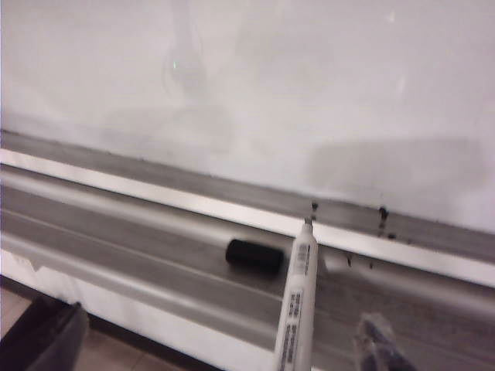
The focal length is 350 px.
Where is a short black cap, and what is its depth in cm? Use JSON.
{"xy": [254, 253], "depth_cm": 20.5}
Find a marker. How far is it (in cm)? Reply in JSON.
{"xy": [298, 302], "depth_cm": 15.9}
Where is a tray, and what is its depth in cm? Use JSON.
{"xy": [117, 224], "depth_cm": 24.8}
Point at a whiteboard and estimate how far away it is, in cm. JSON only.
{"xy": [271, 69], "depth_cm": 16.6}
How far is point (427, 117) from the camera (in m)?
0.149
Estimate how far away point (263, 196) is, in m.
0.213
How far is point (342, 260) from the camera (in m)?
0.199
